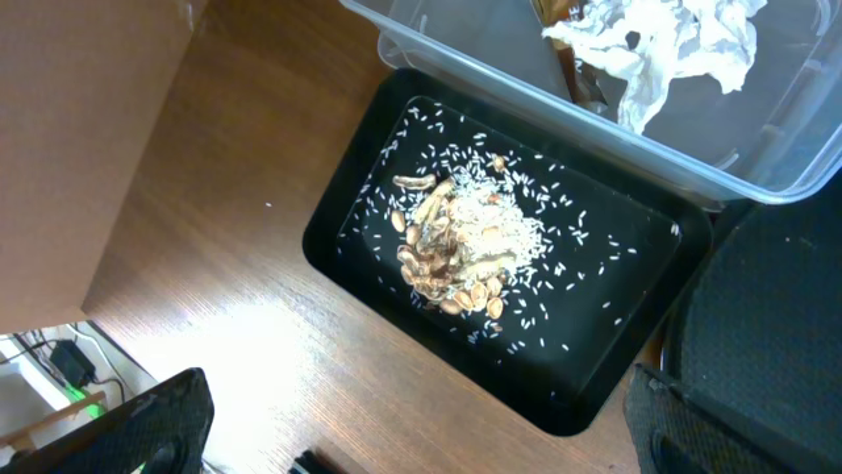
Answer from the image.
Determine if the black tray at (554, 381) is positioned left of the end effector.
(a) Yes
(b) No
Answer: b
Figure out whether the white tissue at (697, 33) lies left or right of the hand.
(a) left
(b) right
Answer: b
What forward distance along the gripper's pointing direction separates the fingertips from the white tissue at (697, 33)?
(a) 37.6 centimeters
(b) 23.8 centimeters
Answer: b
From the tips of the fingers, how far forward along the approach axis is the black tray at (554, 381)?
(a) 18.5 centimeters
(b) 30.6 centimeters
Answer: a
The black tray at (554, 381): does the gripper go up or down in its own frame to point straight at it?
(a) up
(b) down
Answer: b
